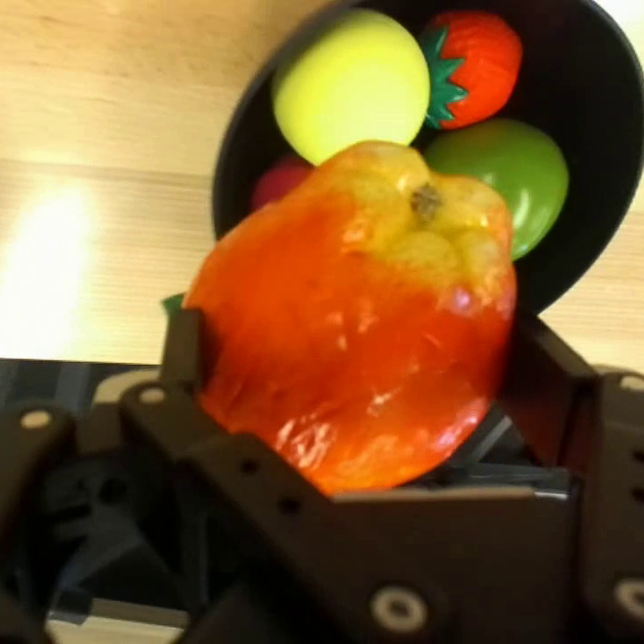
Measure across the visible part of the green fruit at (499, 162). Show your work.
Physical span ≈ 5.4 cm
Edges: (468, 128), (555, 223)
Span in the image = √((555 - 468)² + (223 - 128)²) = 129 px
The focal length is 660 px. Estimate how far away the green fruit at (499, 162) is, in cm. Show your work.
Depth = focal length × physical span / span in the image = 660 × 5.4 / 129 = 27.6 cm
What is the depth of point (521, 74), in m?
0.28
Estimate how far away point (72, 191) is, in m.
0.32
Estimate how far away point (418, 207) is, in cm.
14.2
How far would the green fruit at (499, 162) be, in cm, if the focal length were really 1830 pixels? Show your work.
Depth = focal length × physical span / span in the image = 1830 × 5.4 / 129 = 76.6 cm
